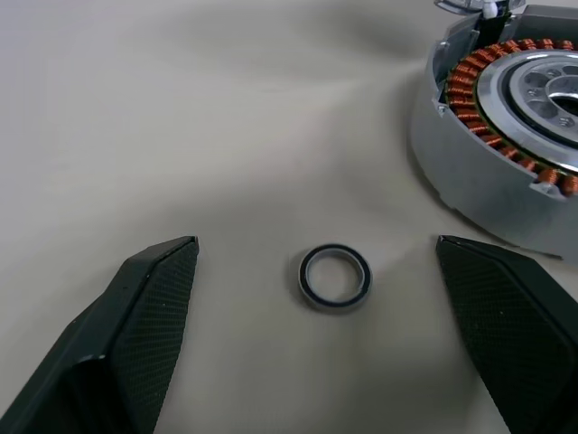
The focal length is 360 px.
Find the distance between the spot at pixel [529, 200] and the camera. About 87 mm from the camera.
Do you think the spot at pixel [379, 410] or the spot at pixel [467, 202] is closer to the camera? The closer one is the spot at pixel [379, 410].
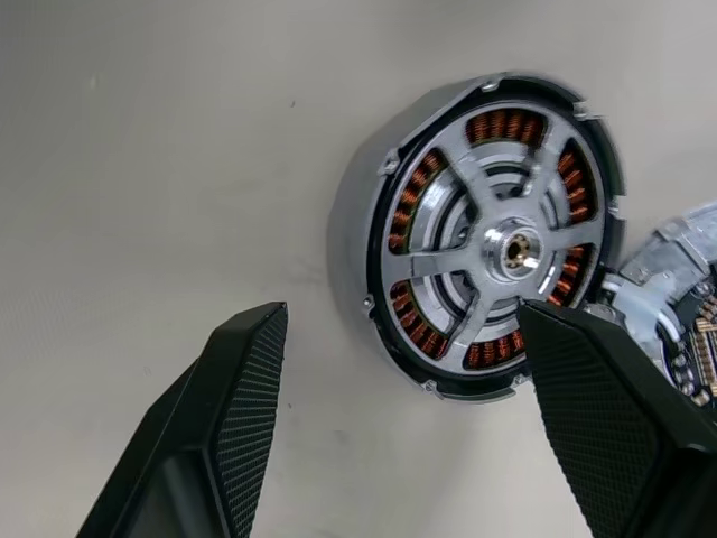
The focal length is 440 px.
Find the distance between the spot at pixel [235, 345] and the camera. About 73 mm from the camera.
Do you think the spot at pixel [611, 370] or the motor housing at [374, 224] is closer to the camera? The closer one is the spot at pixel [611, 370].
